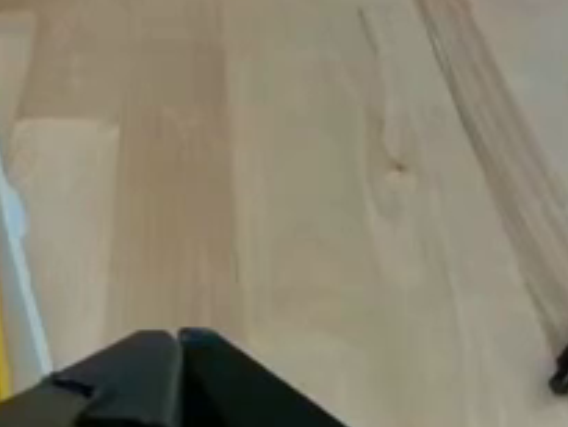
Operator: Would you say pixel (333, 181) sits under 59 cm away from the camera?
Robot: Yes
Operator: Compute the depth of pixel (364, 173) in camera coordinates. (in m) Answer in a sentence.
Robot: The camera is separated from pixel (364, 173) by 0.369 m.
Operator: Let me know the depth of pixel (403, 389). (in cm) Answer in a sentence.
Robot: In this image, the depth of pixel (403, 389) is roughly 29.0 cm.
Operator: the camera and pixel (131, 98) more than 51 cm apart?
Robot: No
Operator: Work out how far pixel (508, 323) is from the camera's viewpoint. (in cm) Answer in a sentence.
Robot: The depth of pixel (508, 323) is 31.4 cm.
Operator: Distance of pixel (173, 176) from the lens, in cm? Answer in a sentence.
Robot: The range from the camera to pixel (173, 176) is 36.4 cm.
